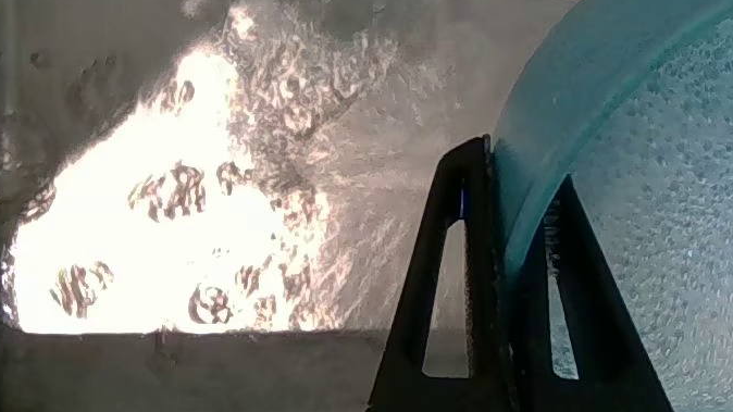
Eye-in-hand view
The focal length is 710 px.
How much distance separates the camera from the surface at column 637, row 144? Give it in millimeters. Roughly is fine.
133 mm
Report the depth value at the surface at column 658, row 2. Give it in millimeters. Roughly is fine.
90 mm
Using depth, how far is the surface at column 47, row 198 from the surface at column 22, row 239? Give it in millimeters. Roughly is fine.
19 mm
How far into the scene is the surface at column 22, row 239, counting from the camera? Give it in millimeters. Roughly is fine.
280 mm
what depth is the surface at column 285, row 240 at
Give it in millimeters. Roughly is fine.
304 mm
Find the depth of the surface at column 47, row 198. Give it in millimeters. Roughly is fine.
279 mm
